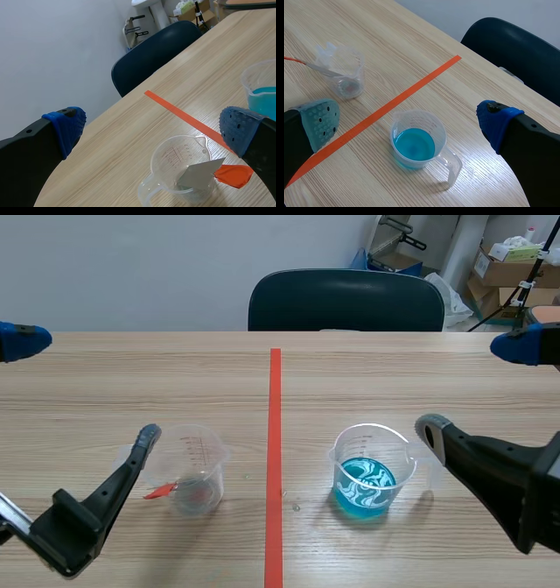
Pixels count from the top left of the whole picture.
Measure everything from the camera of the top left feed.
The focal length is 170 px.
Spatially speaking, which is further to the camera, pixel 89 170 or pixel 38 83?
pixel 38 83

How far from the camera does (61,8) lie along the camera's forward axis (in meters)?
1.525

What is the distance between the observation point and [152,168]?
0.267m

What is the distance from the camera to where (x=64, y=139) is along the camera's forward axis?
0.311ft

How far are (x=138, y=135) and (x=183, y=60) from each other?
0.338 m

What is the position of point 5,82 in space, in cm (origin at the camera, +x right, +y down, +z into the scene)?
(-108.4, -20.2, 135.6)

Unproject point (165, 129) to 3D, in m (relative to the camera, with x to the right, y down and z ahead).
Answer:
(0.067, 0.056, 0.429)

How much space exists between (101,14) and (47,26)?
1.989 ft

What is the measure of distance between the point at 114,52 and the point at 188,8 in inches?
40.90

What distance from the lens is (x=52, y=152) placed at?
87 millimetres

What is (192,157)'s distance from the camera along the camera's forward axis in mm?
314

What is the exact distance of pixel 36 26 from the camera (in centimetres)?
142.3

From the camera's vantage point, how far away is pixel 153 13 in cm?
227.0

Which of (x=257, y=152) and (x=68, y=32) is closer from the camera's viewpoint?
(x=257, y=152)

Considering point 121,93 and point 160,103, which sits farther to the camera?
point 121,93

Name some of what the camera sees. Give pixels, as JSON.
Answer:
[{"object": "cup", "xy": [181, 172]}]

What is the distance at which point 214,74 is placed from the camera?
49.2 cm

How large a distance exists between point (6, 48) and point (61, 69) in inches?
17.05
